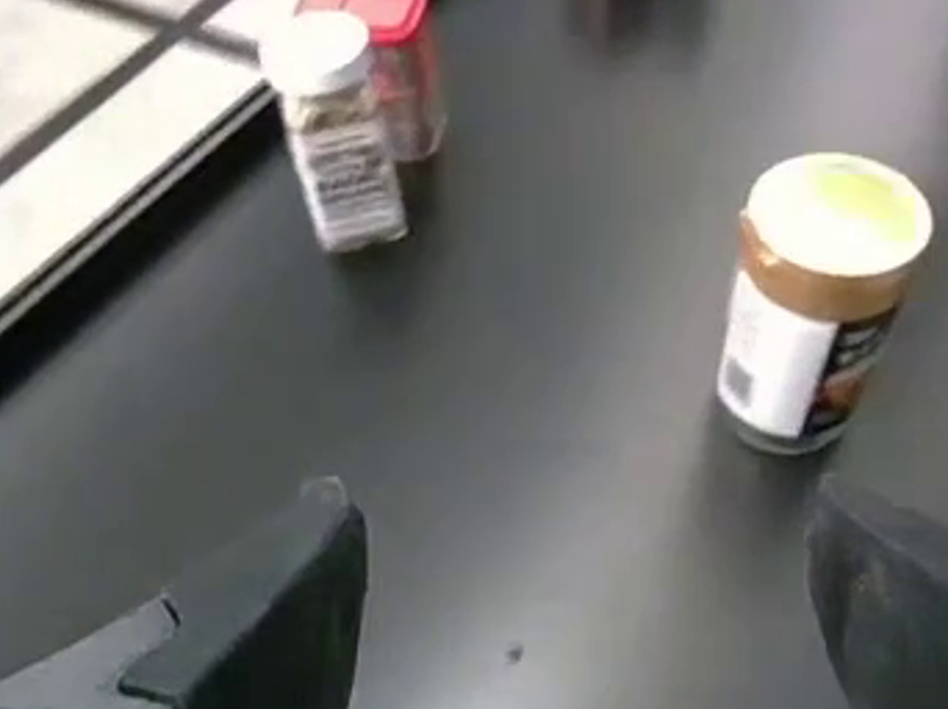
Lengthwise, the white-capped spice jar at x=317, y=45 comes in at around twelve centimetres.
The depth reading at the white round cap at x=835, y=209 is thirty-two centimetres.
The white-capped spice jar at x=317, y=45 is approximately four centimetres in width.
